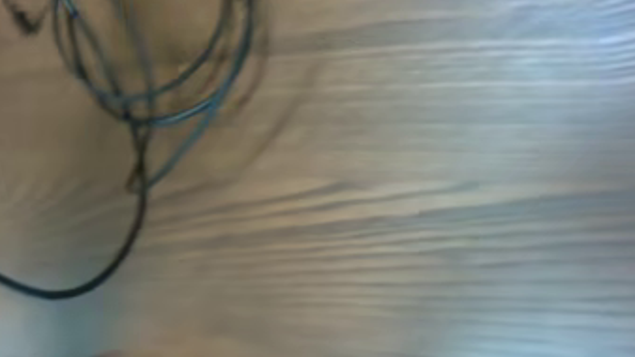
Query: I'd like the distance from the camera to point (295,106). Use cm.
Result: 40
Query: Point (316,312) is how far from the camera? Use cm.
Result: 41
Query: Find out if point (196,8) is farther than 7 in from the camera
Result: yep
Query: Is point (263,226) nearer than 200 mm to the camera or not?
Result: nope
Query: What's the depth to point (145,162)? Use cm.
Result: 45
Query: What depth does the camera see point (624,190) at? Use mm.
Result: 328
